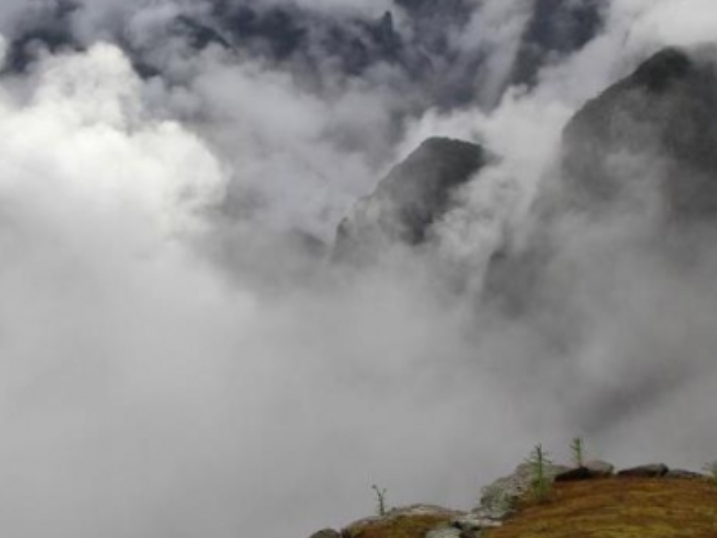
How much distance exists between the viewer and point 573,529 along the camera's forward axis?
3621cm

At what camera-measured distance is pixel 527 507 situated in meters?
42.9

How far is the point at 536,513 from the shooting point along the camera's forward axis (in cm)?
4101

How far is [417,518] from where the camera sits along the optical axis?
45.6 m

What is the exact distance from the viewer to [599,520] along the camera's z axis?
37.3 metres

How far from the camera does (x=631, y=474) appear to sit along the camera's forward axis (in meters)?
47.4

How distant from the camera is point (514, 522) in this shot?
39883mm

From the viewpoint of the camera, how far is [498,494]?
4562cm
